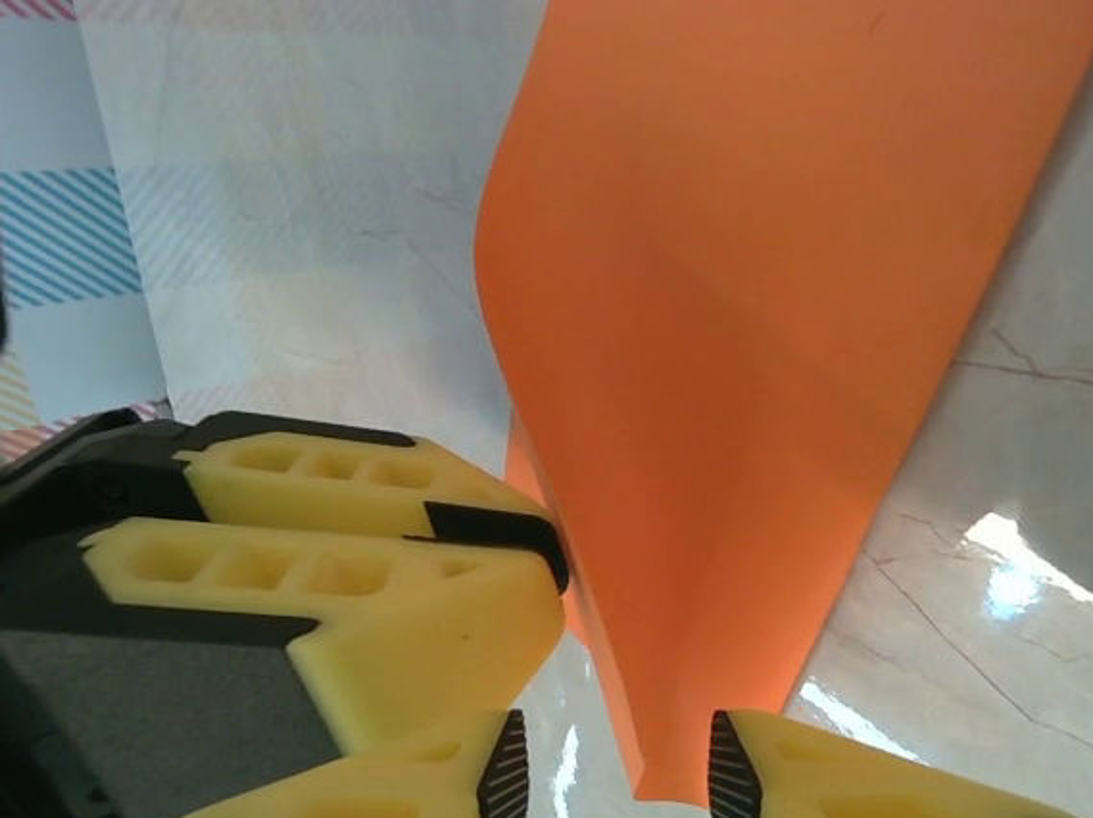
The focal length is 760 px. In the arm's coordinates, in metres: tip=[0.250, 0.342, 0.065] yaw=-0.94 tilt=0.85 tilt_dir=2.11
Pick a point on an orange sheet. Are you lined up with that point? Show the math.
Orange sheet: at (753, 206)
Spot straight below the gripper: (859, 588)
Offset right in the image ≈ -0.024 m
Offset up in the image ≈ 0.060 m
Image right, in the arm's axes = (cos(yaw), sin(yaw)) = (cos(-0.94), sin(-0.94)) = (0.590, -0.808)
Image up, in the arm's axes = (-sin(yaw), cos(yaw)) = (0.808, 0.590)
Move = offset right · image right + offset up · image up = -0.024 · (0.590, -0.808) + 0.060 · (0.808, 0.590) = (0.034, 0.055) m
Goal = tip + move = (0.250, 0.342) + (0.034, 0.055) = (0.284, 0.397) m
Length of the move = √(0.034² + 0.055²) = 0.065 m
Lined up (within 0.02 m)? 0.065 ≥ 0.02, so no
